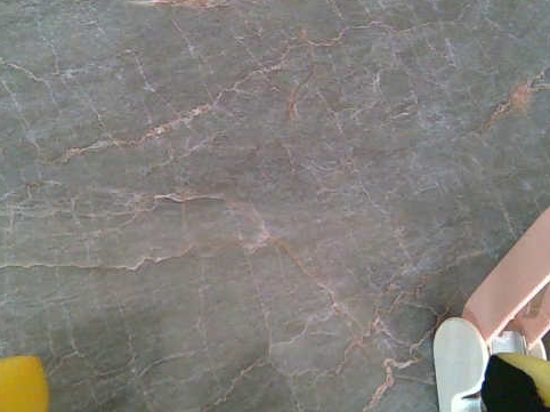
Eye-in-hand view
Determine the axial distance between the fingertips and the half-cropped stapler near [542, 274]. 4.1 centimeters
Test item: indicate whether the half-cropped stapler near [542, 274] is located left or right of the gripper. right
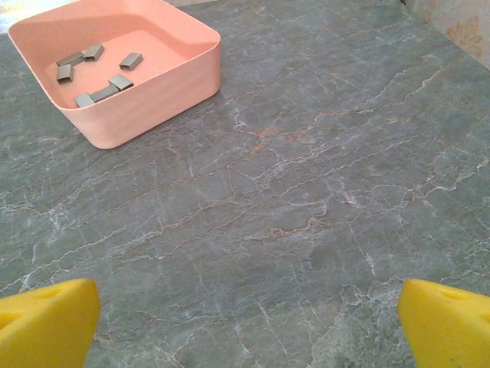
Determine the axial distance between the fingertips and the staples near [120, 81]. 21.5 centimeters
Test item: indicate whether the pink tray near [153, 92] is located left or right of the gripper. left
